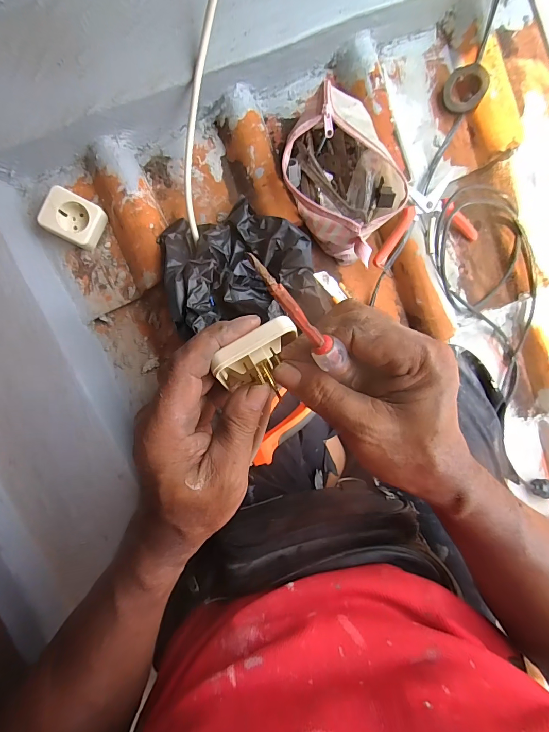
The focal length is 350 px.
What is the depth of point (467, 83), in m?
0.505
